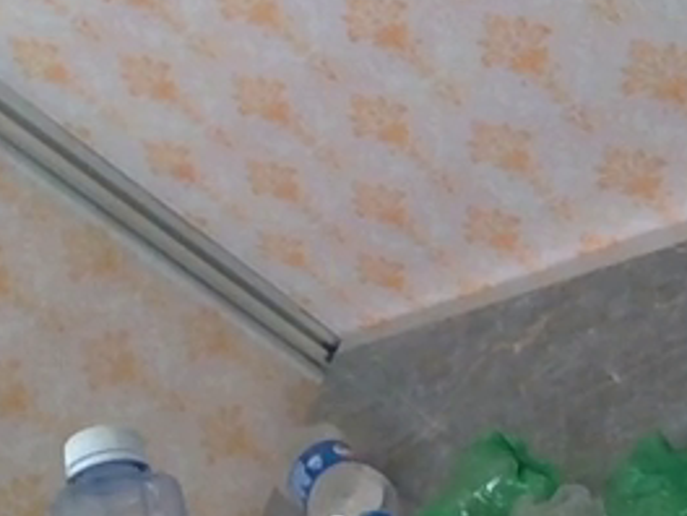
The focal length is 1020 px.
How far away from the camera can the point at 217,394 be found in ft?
3.157

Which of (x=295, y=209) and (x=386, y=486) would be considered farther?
(x=295, y=209)

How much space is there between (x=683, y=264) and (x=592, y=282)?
0.272ft

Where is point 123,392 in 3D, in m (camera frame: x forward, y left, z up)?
(0.914, 0.182, -0.114)

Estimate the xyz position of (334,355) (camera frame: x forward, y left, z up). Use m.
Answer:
(0.955, 0.006, -0.090)

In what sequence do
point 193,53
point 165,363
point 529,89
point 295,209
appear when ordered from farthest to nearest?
1. point 165,363
2. point 295,209
3. point 193,53
4. point 529,89

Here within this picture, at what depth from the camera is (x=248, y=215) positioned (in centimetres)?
91.4

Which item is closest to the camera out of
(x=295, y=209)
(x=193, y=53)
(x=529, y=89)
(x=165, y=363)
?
(x=529, y=89)

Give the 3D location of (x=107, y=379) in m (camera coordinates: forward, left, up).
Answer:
(0.907, 0.193, -0.102)

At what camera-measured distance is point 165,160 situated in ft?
2.944

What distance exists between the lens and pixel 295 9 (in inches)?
27.37

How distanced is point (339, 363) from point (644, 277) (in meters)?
0.353

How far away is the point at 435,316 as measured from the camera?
34.44 inches

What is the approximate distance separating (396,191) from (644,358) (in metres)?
0.267

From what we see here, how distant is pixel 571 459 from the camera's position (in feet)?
1.978

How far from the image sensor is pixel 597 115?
0.652 metres

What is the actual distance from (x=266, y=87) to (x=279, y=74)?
0.073 ft

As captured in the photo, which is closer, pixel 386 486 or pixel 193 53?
pixel 386 486

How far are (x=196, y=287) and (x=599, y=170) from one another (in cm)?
42.6

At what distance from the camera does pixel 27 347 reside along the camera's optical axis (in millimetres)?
876

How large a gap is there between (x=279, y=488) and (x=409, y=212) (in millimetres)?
261

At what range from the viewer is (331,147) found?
792mm

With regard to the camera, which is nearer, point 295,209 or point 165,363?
point 295,209
